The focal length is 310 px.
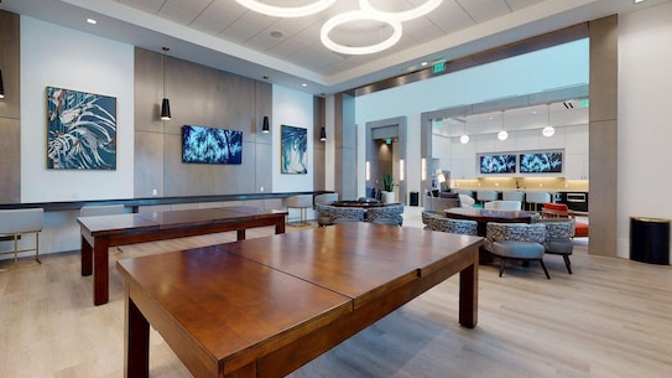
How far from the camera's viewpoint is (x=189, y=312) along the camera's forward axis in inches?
44.4

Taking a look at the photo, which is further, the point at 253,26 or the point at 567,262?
the point at 253,26

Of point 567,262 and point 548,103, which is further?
point 548,103

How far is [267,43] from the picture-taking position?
595 centimetres

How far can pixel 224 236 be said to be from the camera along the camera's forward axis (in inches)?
246

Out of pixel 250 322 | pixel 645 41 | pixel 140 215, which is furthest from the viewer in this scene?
pixel 645 41

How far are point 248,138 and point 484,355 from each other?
6395 millimetres

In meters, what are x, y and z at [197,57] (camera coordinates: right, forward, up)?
(-2.82, 5.93, 2.66)

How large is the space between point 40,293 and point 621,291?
6262mm

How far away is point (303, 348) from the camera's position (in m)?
1.14

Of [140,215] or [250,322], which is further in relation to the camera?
[140,215]

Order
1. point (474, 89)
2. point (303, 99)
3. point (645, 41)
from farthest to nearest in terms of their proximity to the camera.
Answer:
point (474, 89) > point (303, 99) > point (645, 41)

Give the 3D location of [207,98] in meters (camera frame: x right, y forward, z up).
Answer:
(-2.83, 6.44, 1.98)

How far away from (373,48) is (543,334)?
151 inches

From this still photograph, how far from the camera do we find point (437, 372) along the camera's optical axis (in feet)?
6.73

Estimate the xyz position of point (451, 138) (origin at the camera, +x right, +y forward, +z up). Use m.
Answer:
(5.00, 13.69, 2.26)

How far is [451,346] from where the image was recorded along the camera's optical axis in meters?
2.37

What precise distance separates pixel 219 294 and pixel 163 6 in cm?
513

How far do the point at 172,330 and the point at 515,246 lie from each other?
3931 millimetres

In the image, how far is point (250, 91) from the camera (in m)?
7.23

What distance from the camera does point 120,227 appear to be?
117 inches

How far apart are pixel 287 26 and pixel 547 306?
5.37 metres

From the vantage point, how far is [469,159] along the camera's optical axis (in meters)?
13.1
